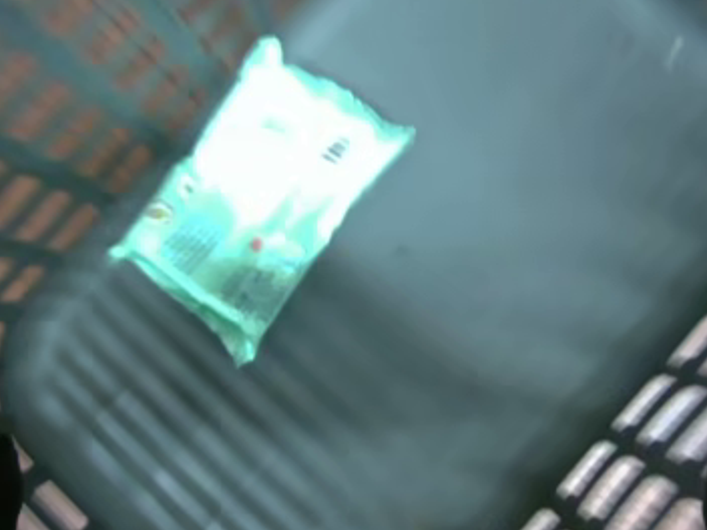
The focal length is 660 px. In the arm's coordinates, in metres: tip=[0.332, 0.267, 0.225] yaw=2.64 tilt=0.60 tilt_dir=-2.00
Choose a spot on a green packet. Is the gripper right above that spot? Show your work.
Green packet: at (225, 239)
Where the gripper would land: (370, 373)
Offset right in the picture: about -0.062 m
Offset up in the picture: about 0.057 m
Picture right, in the arm's axes = (cos(yaw), sin(yaw)) = (cos(2.64), sin(2.64)) = (-0.877, 0.481)
Picture up, in the arm's axes = (-sin(yaw), cos(yaw)) = (-0.481, -0.877)
Move = offset right * picture right + offset up * picture up = -0.062 * (-0.877, 0.481) + 0.057 * (-0.481, -0.877) = (0.027, -0.080) m
Target = tip + move = (0.332, 0.267) + (0.027, -0.080) = (0.359, 0.187) m
Distance to move = sqrt(0.027^2 + (-0.080)^2) = 0.084 m
Lined up (within 0.02 m)? 0.084 >= 0.02, so no
